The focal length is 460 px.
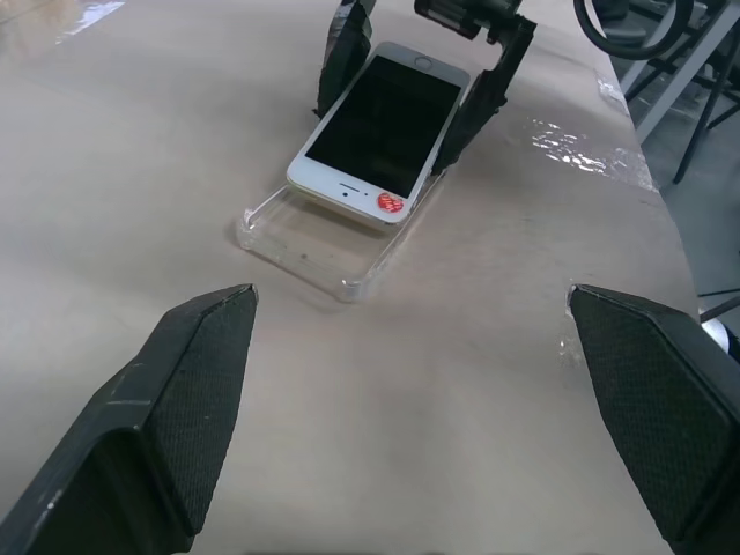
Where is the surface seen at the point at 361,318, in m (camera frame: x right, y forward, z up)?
(-0.003, 0.162, -0.014)

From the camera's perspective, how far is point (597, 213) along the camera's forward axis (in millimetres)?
234

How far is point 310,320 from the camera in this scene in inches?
6.19

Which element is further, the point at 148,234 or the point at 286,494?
the point at 148,234

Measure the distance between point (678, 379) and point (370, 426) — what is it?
0.09 m

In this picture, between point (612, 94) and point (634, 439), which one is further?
point (612, 94)

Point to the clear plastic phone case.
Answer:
[311, 238]

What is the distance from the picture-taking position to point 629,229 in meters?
0.23

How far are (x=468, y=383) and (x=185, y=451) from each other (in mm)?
106

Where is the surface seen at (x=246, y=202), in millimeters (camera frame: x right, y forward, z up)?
(-51, 189, 32)

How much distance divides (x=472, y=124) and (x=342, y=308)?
107 millimetres

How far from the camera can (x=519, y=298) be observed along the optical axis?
184 millimetres

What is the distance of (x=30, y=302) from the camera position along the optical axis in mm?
139

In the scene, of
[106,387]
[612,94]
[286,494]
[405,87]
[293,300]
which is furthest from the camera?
[612,94]

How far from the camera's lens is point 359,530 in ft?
0.38

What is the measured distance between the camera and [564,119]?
295 millimetres

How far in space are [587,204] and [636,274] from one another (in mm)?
49

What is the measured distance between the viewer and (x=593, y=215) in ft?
0.76
